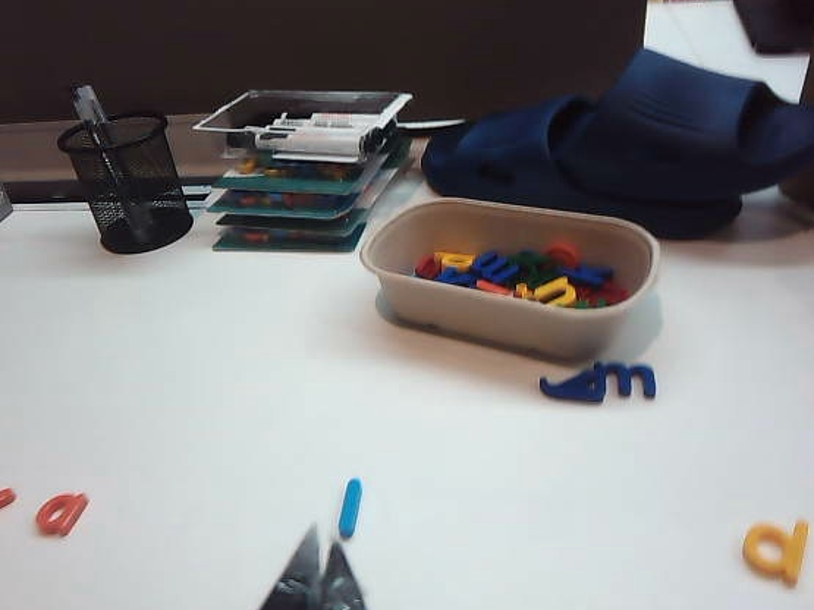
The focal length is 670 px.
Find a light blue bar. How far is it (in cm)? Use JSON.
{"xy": [351, 509], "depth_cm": 33.3}
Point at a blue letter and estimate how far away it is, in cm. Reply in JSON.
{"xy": [600, 383], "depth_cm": 38.7}
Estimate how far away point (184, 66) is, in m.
0.727
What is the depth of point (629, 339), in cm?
42.4
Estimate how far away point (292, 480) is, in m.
0.360
